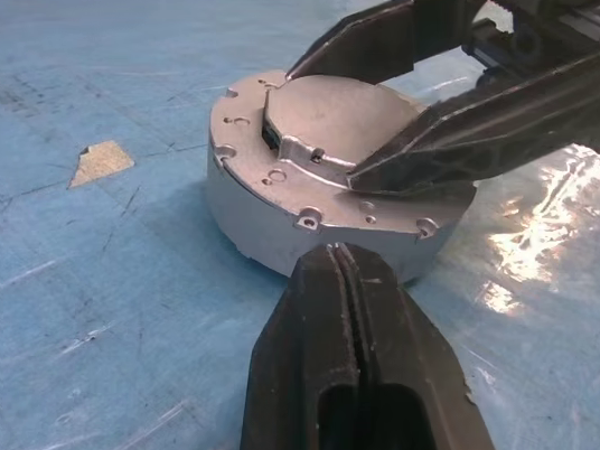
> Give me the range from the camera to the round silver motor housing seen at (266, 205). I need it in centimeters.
12.3
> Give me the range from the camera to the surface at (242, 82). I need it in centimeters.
16.3
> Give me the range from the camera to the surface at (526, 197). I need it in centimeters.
22.3
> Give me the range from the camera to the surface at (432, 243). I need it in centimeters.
13.6
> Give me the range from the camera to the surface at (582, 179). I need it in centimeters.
24.9
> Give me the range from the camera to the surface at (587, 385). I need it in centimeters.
13.6
